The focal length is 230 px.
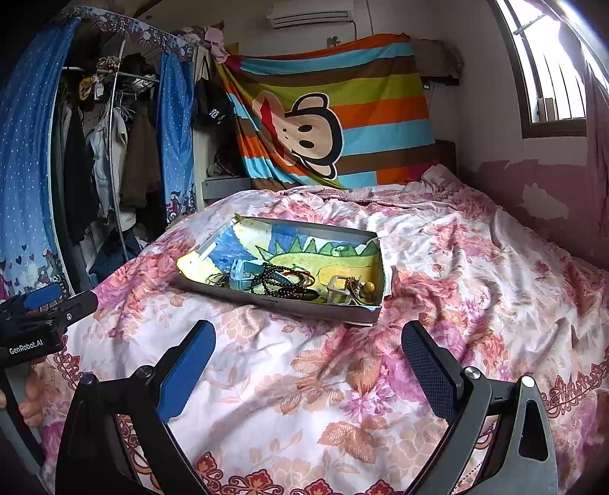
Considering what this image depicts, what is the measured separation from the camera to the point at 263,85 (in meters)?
1.34

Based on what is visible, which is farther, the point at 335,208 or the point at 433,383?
the point at 335,208

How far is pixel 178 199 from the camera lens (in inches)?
44.46

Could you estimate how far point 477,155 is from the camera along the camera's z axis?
1.23 meters

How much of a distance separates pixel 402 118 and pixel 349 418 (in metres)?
1.83

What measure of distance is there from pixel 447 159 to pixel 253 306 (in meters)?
1.85

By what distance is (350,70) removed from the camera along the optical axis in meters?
1.31

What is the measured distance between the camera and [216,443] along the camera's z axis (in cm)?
13.1

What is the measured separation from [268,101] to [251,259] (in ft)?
4.89

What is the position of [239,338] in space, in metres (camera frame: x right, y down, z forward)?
(-0.092, 0.113, 0.301)

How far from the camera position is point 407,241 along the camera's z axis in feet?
2.00

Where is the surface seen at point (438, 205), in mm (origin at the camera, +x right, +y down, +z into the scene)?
(709, -275, 1095)

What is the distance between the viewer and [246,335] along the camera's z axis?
1.010 ft

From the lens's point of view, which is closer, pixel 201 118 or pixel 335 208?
pixel 335 208

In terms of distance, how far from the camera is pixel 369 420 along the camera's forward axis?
181 millimetres

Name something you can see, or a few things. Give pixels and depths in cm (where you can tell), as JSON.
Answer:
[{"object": "floral bedspread", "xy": [304, 380]}, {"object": "shallow tray", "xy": [315, 310], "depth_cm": 33.2}]

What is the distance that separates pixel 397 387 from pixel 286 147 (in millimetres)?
1559

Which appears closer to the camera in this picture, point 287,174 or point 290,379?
point 290,379
